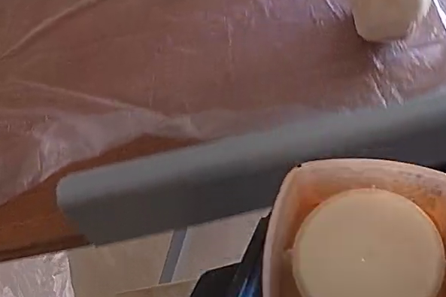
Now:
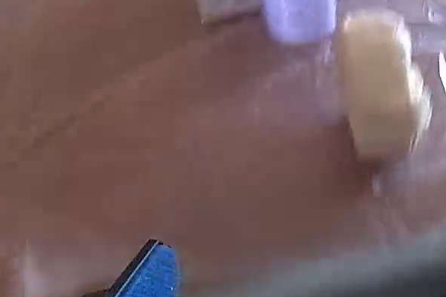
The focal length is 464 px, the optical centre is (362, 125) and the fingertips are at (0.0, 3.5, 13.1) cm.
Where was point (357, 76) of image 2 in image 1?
out of view
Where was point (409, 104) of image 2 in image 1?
out of view
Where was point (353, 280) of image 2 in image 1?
[372, 129]
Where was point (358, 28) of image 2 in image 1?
out of view
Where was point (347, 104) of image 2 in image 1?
out of view
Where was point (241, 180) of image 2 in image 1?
[254, 60]
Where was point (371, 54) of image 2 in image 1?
out of view
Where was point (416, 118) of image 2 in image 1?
[419, 2]
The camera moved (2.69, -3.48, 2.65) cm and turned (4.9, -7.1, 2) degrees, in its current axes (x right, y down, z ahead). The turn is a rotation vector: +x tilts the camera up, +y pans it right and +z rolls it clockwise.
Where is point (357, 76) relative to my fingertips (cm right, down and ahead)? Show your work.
In image 1: out of view, so can't triangulate
Depth ~ 16.8 cm
Right of the camera = (x - centre x) * depth / focal length = (357 - 362) * 16.8 / 464 = -0.2 cm
Down from the camera = (y - centre y) * depth / focal length = (76 - 125) * 16.8 / 464 = -1.8 cm
From the fingertips = (right, down, depth) - fingertips = (-0.2, -1.8, 16.8) - (0.0, 3.5, 13.1) = (-0.2, -5.3, 3.7) cm
Would closing now pinch that exact spot? no
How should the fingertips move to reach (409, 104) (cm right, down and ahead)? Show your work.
In image 1: out of view, so can't triangulate
Depth ~ 16.1 cm
Right of the camera = (x - centre x) * depth / focal length = (409 - 362) * 16.1 / 464 = 1.6 cm
Down from the camera = (y - centre y) * depth / focal length = (104 - 125) * 16.1 / 464 = -0.7 cm
From the fingertips = (right, down, depth) - fingertips = (1.6, -0.7, 16.1) - (0.0, 3.5, 13.1) = (1.6, -4.2, 3.0) cm
Would closing now pinch that exact spot? no
